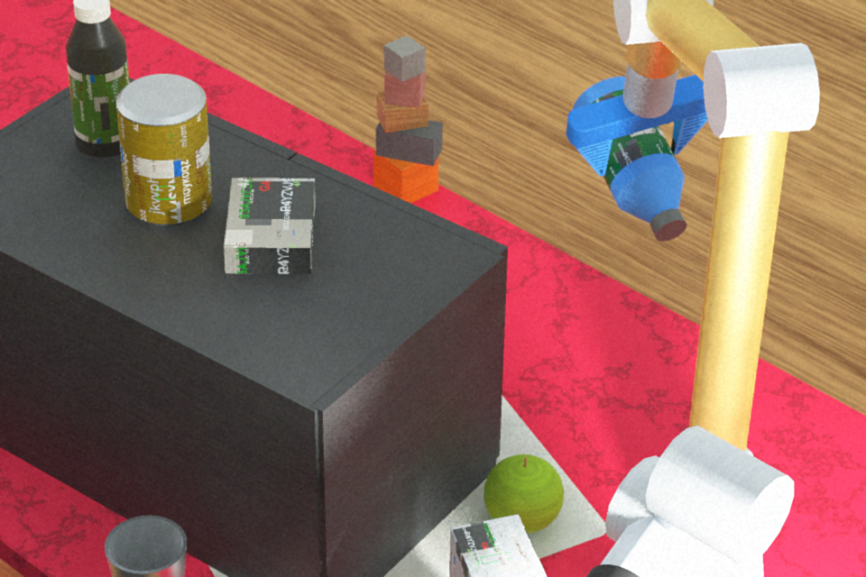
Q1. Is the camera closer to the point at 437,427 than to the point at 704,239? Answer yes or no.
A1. yes

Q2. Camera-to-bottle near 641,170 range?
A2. about 1.99 m

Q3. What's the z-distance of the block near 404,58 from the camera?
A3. about 2.24 m

